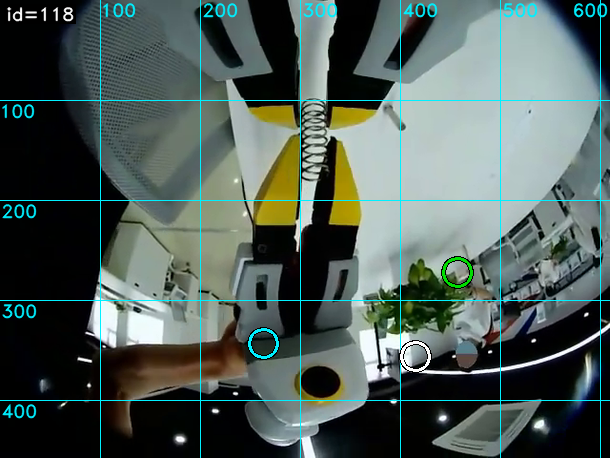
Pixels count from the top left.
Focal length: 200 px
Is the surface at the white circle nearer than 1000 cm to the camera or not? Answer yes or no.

yes

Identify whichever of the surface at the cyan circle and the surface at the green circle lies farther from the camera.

the surface at the green circle

